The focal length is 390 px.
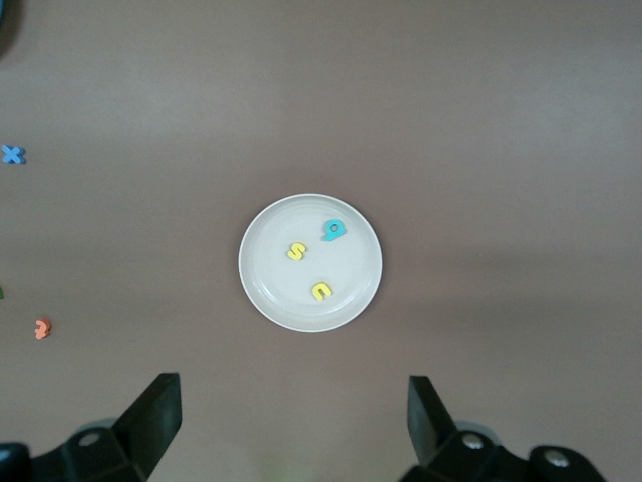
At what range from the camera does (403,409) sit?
1.963 ft

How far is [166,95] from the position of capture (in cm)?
51.9

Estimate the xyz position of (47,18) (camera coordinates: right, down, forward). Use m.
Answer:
(-0.360, -0.292, 0.503)

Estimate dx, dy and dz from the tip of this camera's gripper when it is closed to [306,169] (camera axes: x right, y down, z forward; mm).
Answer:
(-13, -160, 370)

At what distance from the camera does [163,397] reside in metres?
0.13

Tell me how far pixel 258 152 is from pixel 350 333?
0.965 feet

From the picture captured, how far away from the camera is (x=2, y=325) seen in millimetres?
597

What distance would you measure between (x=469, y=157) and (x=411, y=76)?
0.13 metres

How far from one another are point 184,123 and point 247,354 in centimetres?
34.8

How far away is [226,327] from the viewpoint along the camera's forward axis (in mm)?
585

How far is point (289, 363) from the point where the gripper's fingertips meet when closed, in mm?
448

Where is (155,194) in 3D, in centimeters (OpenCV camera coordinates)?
(-23.7, -6.8, 54.7)

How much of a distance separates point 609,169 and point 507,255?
0.17 m

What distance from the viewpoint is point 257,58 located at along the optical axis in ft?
1.66

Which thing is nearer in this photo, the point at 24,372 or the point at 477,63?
the point at 477,63

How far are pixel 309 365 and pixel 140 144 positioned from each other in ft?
1.31

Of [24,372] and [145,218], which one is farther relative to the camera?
[24,372]

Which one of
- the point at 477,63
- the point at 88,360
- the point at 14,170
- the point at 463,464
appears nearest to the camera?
the point at 463,464

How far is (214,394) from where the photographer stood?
60.8 cm

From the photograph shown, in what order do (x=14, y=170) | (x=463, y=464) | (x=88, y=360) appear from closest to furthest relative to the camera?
(x=463, y=464) < (x=14, y=170) < (x=88, y=360)

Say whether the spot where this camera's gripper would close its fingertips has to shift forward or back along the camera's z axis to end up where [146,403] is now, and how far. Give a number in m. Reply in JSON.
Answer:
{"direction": "back", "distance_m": 0.039}

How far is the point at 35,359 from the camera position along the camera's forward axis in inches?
23.89

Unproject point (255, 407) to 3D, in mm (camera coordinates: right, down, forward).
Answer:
(-108, 259, 609)

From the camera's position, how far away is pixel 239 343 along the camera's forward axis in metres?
0.59

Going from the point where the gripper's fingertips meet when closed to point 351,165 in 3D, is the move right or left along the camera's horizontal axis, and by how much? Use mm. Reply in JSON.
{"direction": "right", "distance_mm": 49}

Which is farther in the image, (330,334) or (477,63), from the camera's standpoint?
(330,334)

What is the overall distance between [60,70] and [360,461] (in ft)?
2.37
